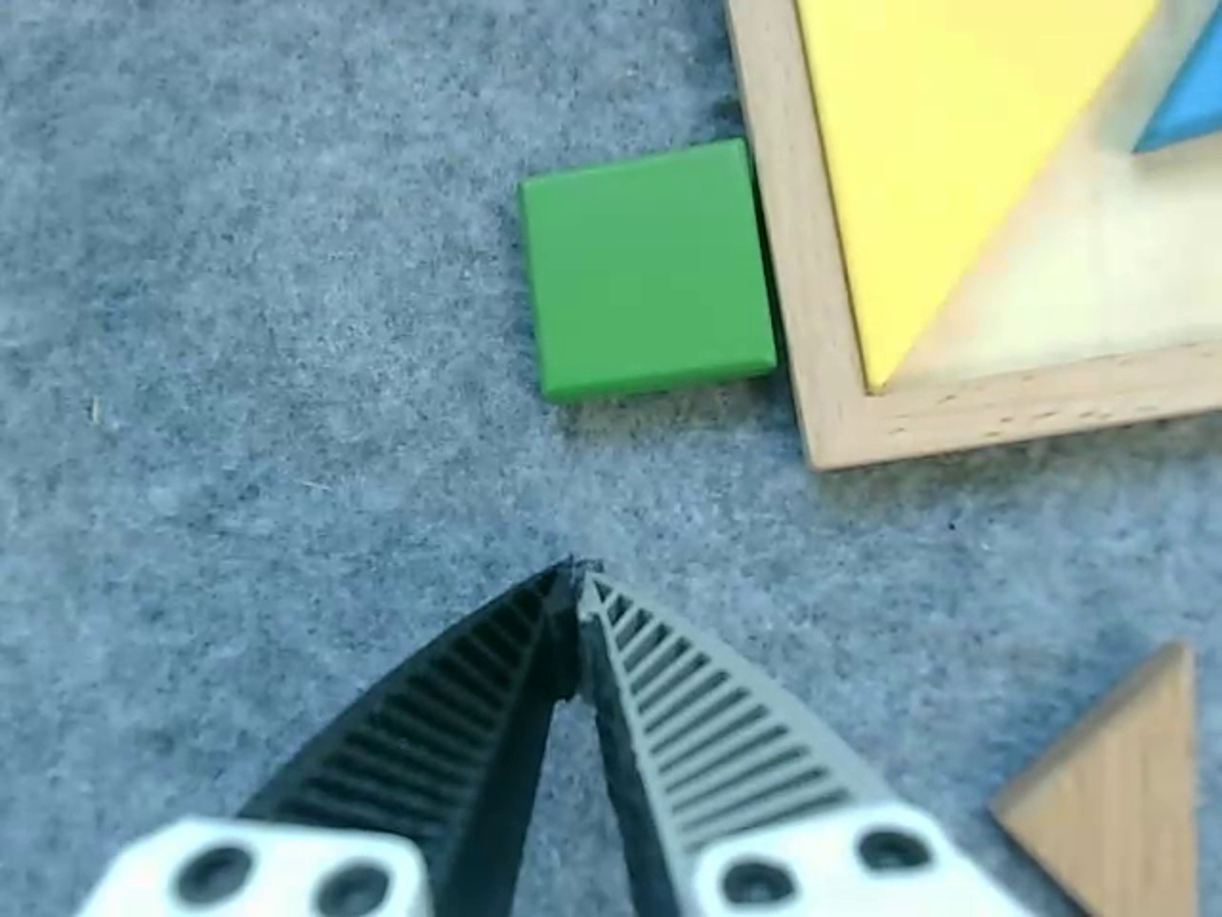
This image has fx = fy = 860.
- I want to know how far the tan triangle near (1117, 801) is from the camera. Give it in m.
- Approximately 0.113 m
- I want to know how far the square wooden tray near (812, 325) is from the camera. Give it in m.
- Approximately 0.121 m
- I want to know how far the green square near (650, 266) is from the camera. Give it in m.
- Approximately 0.123 m
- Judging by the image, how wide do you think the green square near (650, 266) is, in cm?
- Approximately 3.4 cm
